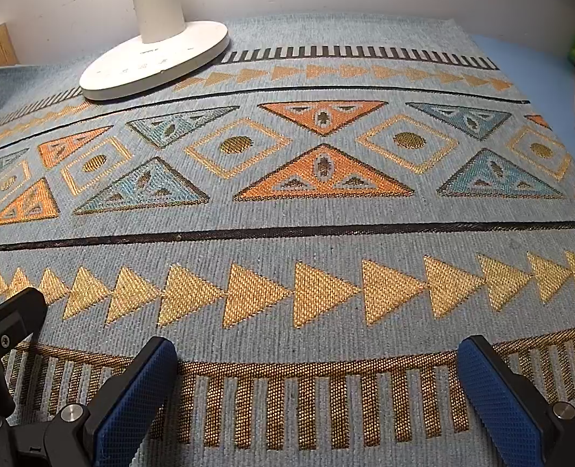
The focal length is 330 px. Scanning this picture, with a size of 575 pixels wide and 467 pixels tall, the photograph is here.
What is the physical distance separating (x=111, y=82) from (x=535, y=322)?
0.332 metres

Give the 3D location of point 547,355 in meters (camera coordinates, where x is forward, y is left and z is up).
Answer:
(0.097, -0.103, -0.049)

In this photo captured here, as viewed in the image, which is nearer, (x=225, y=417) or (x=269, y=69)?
(x=225, y=417)

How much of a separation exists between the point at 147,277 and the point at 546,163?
0.237 meters

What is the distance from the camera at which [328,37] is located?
288 millimetres

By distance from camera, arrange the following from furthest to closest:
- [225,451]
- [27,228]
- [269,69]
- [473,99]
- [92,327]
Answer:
1. [269,69]
2. [473,99]
3. [27,228]
4. [92,327]
5. [225,451]

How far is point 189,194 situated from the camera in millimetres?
166

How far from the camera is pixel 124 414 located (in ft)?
0.233

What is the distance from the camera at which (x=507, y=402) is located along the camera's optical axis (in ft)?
0.213

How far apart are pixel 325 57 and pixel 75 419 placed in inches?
11.36

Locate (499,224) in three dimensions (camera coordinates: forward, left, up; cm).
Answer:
(13.9, -10.2, 0.5)

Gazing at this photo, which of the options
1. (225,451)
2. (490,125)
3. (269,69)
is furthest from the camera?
(269,69)

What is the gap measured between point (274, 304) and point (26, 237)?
164 millimetres

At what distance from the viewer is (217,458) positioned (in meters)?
0.091

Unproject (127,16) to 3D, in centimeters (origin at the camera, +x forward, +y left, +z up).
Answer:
(32.3, 20.9, 27.5)

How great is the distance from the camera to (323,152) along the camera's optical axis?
17.7 centimetres

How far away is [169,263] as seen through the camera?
0.461 ft

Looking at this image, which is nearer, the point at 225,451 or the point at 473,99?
the point at 225,451

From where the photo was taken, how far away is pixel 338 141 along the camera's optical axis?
0.597 feet

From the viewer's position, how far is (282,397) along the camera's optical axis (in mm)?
103

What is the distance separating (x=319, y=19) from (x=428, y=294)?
1.107 ft

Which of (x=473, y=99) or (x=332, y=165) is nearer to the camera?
(x=332, y=165)

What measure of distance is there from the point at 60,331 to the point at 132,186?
0.293ft
